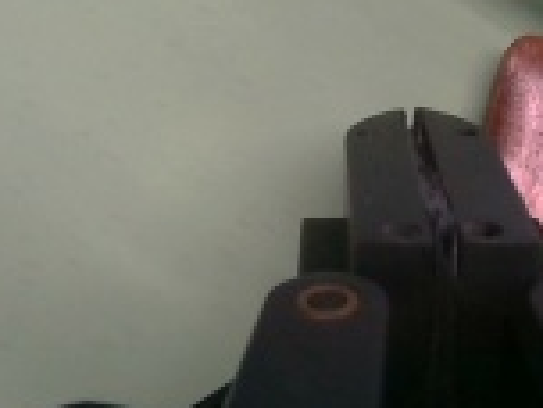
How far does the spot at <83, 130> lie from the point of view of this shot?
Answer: 12.2 centimeters
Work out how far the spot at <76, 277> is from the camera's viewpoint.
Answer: 11.7 centimeters
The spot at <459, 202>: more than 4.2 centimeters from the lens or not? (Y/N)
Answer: Y
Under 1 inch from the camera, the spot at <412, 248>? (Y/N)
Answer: N
